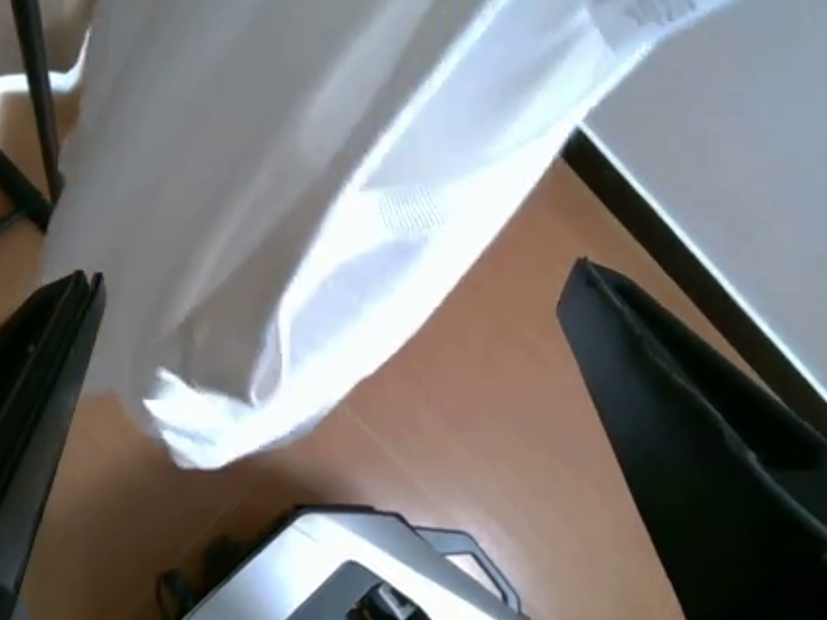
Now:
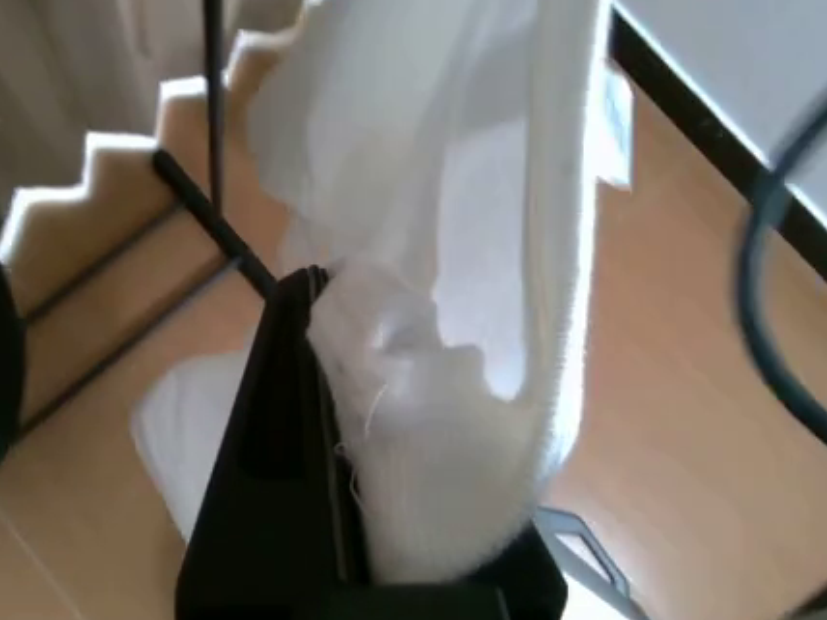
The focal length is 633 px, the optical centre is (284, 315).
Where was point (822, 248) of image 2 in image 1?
[665, 247]
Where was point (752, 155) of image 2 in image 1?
[603, 159]
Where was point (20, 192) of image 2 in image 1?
out of view
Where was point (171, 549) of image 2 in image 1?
hidden
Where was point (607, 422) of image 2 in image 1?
[487, 428]
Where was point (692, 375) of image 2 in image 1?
[562, 375]
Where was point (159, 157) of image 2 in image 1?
out of view
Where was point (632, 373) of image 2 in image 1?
[507, 377]
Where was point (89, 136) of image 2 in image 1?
out of view
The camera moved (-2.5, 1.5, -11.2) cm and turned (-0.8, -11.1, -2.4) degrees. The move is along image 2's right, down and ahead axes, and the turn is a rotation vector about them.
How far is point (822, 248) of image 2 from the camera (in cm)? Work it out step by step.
Same point in image 1: (665, 247)
Lens distortion: too large to triangulate
Depth ≈ 136.2 cm
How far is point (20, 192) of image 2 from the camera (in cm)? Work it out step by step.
Same point in image 1: out of view, so can't triangulate
Depth ≈ 125.0 cm
